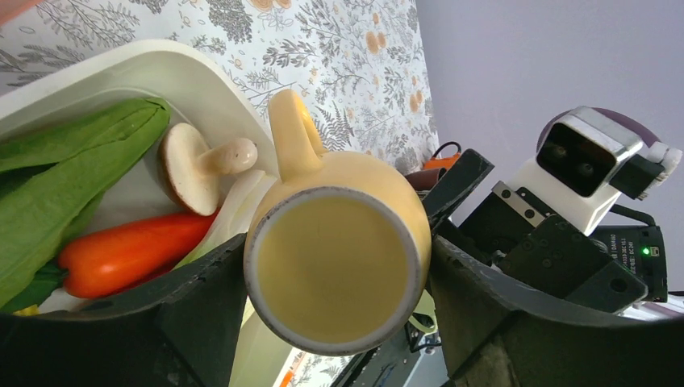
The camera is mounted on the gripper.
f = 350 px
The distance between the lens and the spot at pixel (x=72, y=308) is 24.8 cm.
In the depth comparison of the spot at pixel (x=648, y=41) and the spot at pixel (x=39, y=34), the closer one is the spot at pixel (x=39, y=34).
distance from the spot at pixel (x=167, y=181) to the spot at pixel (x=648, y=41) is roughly 85.9 cm
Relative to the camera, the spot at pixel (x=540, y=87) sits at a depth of 76.8 cm.
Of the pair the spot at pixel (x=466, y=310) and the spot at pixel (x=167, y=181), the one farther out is the spot at pixel (x=167, y=181).
